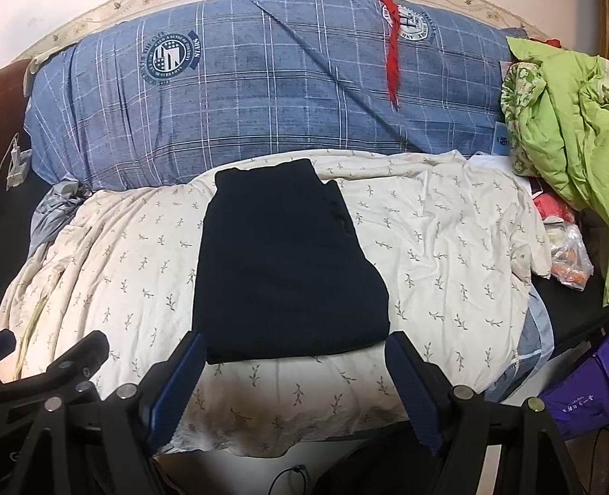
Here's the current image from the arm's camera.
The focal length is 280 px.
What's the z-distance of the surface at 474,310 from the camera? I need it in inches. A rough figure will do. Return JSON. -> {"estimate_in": 13}
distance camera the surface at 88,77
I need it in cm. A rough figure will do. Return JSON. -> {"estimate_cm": 46}
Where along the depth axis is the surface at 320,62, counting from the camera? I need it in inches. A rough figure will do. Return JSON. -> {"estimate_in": 21}
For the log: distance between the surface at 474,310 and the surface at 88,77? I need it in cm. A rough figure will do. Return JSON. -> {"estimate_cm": 96}
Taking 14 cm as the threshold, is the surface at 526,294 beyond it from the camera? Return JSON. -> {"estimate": true}
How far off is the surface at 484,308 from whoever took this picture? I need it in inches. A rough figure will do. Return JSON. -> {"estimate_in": 13}
